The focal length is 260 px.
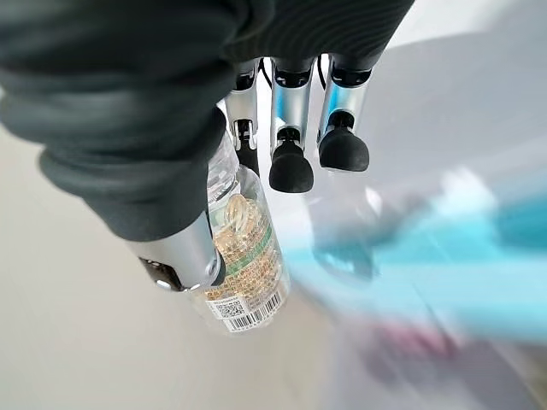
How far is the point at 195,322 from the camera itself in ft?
1.744

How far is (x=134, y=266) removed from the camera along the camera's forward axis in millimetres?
482
